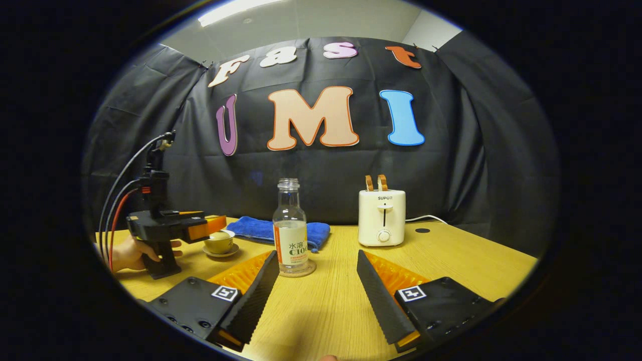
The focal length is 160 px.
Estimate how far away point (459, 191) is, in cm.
52.9
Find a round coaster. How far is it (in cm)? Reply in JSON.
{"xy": [307, 271], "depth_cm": 29.0}
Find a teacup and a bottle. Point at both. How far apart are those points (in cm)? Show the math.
Teacup: at (219, 242), depth ≈ 29.2 cm
Bottle: at (290, 230), depth ≈ 27.4 cm
Offset in the image plane ≈ 18.8 cm
Depth offset = 29.2 - 27.4 = 1.8 cm
Straight-line distance = sqrt(offset in the image plane^2 + depth offset^2) = sqrt(18.8^2 + 1.8^2) = 18.9 cm
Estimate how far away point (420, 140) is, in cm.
56.3
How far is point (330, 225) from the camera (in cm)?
67.8
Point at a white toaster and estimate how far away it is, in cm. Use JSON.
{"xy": [381, 217], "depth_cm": 39.1}
